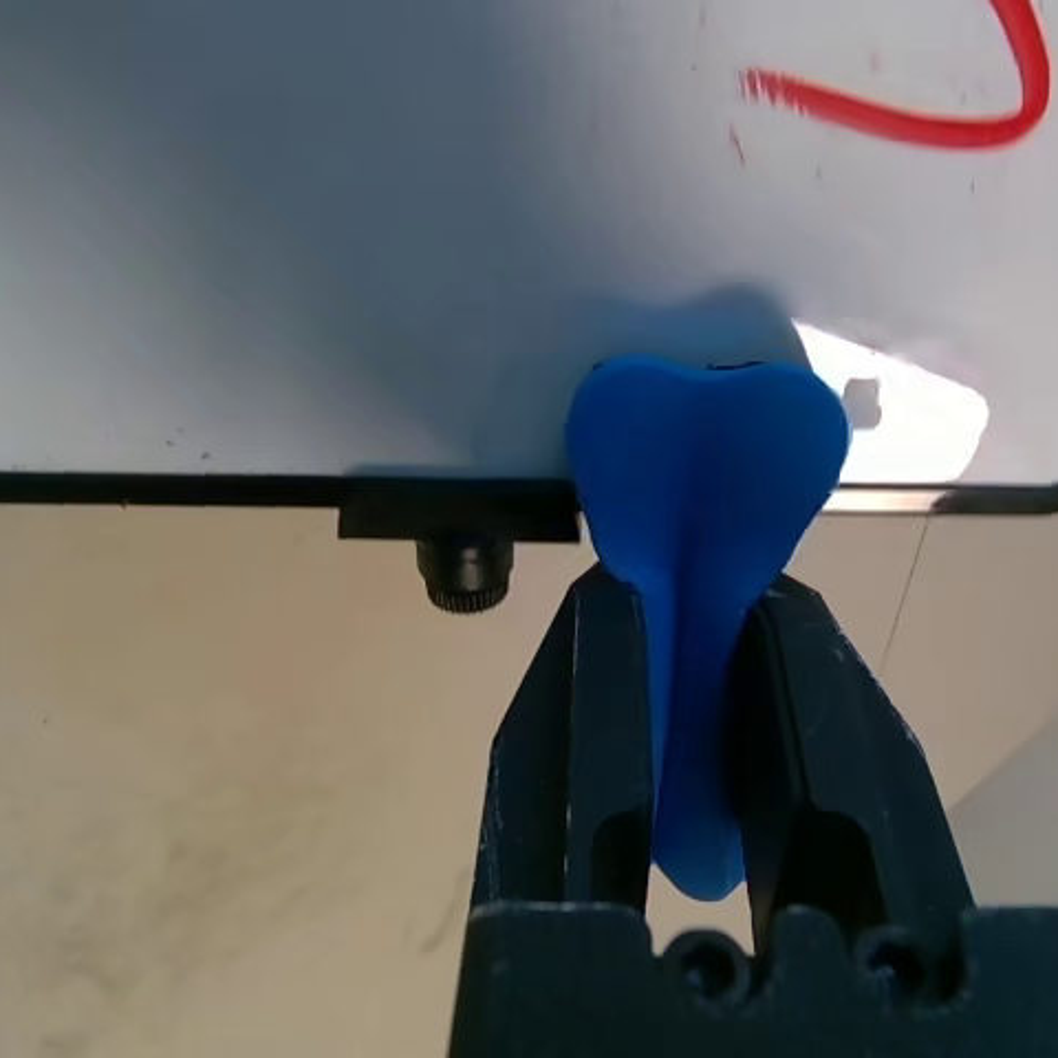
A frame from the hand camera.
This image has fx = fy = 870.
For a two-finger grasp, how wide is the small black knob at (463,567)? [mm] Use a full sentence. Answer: Side to side, the width of the small black knob at (463,567) is about 14 millimeters.
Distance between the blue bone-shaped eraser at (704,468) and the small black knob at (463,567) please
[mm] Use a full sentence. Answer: The actual distance between the blue bone-shaped eraser at (704,468) and the small black knob at (463,567) is close to 45 millimeters.
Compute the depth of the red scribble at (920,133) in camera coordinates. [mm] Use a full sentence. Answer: From the look of it, the red scribble at (920,133) is 109 millimeters from the camera.
